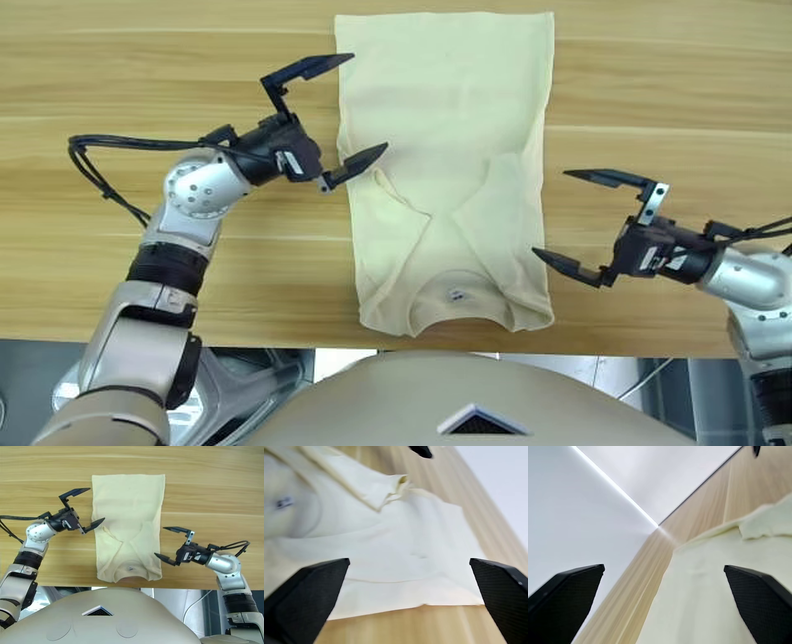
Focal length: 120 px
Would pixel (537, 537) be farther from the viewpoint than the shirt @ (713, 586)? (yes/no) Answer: Yes
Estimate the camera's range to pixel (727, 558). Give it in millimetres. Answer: Approximately 214 mm
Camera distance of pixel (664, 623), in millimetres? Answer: Approximately 223 mm
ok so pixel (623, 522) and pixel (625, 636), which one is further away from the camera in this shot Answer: Pixel (623, 522)
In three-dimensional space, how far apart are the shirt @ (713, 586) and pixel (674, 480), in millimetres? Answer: Approximately 743 mm
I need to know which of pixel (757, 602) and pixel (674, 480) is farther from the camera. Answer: Pixel (674, 480)
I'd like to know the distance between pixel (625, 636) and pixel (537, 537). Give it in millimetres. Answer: Approximately 585 mm
